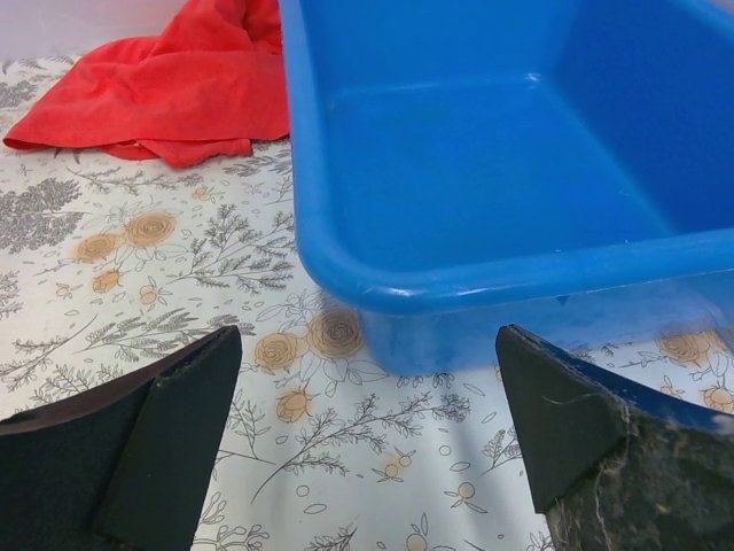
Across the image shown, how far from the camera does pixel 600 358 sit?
283mm

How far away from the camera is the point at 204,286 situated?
1.060 ft

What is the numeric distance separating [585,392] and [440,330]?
0.381ft

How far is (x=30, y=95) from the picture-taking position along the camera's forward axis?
48.6 centimetres

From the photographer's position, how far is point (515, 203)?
14.18 inches

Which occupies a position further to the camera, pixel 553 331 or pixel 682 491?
pixel 553 331

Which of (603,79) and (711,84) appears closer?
(711,84)

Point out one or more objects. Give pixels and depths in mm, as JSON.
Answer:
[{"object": "bin", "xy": [344, 276], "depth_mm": 170}]

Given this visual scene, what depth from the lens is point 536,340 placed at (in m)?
0.128

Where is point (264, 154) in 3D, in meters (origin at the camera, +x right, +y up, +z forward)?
(-0.100, 0.119, 0.422)

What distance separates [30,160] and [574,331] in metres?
0.484

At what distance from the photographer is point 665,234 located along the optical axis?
33.8 centimetres

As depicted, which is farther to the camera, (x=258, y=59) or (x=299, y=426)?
(x=258, y=59)

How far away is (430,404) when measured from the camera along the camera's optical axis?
0.267 meters

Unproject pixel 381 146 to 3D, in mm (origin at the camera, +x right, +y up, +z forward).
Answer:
(9, 122, 406)

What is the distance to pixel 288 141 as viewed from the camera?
1.419ft

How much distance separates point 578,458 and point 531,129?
393 millimetres

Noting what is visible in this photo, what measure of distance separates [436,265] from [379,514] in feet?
0.543
